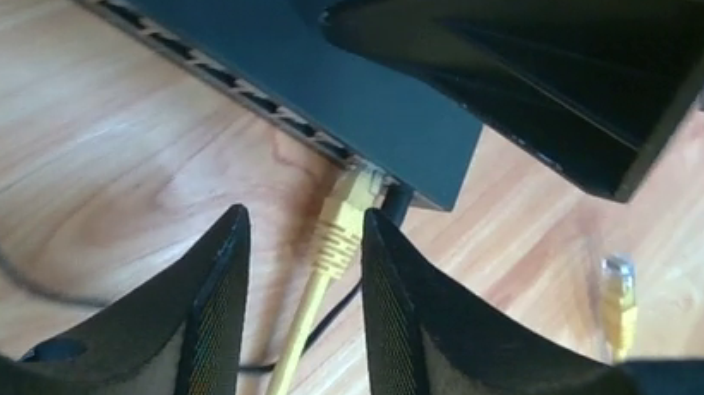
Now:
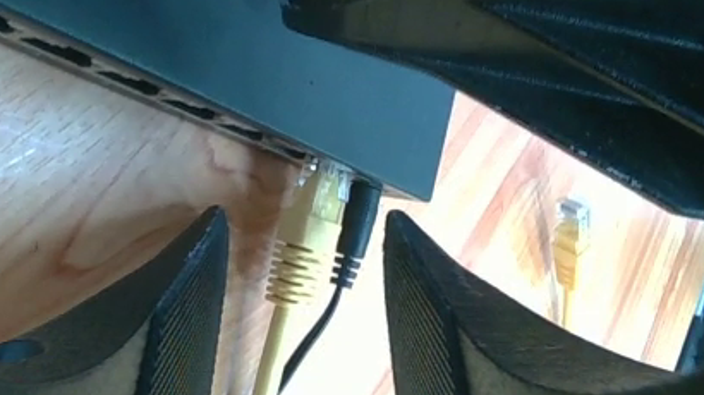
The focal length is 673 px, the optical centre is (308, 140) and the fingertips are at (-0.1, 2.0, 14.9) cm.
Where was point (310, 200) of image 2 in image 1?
[347, 190]
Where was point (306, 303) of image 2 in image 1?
[336, 272]
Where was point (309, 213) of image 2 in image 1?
[345, 200]
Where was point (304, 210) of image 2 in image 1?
[342, 197]
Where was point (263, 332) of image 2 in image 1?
[300, 293]
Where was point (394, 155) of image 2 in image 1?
[422, 166]
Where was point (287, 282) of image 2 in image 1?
[322, 252]
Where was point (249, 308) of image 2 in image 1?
[295, 275]
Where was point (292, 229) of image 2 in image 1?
[331, 211]
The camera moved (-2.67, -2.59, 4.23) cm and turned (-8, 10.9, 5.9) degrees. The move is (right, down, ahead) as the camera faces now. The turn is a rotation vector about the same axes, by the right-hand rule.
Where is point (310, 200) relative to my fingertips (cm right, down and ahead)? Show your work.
Match in image 1: (347, 190)
Lens distortion: small
With the camera's turn undone = (347, 190) rotated by (8, -10.9, -5.9) degrees = (219, 98)
Shift in y = 98 - 200 = -102 px
Pixels from centre = 98 - 140 = -42 px
Depth = (focal length * move down - pixels from centre * move ahead) / shift = (673 * (-2.59) - (-42) * 4.23) / (-102) = (-1743.07 - (-177.66)) / (-102) = -1565.41 / (-102) = 15.3 cm
Right of the camera = (x - centre x) * depth / focal length = (310 - 308) * 15.3 / 673 = 0.0 cm
Down from the camera = (y - centre y) * depth / focal length = (200 - 140) * 15.3 / 673 = 1.4 cm
From the fingertips = (right, down, depth) - fingertips = (0.0, 1.4, 15.3) - (-0.1, 2.0, 14.9) = (0.1, -0.6, 0.4) cm
Between the fingers? maybe
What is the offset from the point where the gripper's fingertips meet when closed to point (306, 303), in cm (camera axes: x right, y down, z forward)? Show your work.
Match in image 1: (336, 272)
Lens distortion: small
With the camera's turn undone = (336, 272) rotated by (8, -10.9, -5.9) degrees = (216, 180)
Shift in y = 180 - 303 = -123 px
Pixels from centre = 180 - 140 = 40 px
Depth = (focal length * move down - pixels from centre * move ahead) / shift = (673 * (-2.59) - 40 * 4.23) / (-123) = (-1743.07 - 169.2) / (-123) = -1912.27 / (-123) = 15.5 cm
Right of the camera = (x - centre x) * depth / focal length = (306 - 308) * 15.5 / 673 = 0.0 cm
Down from the camera = (y - centre y) * depth / focal length = (303 - 140) * 15.5 / 673 = 3.8 cm
From the fingertips = (right, down, depth) - fingertips = (0.0, 3.8, 15.5) - (-0.1, 2.0, 14.9) = (0.1, 1.8, 0.6) cm
Between the fingers? maybe
